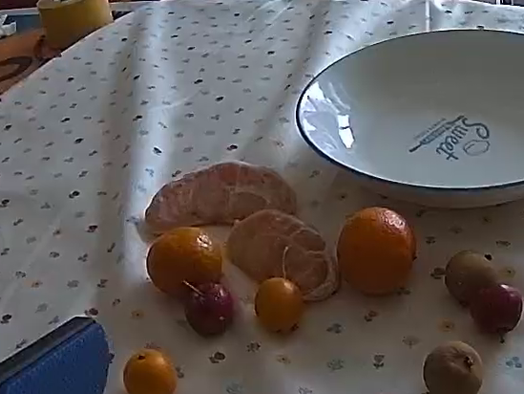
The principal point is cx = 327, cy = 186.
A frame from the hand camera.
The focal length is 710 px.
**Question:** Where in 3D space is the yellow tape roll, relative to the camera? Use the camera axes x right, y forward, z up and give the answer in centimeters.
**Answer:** -28.3, 72.3, 15.2

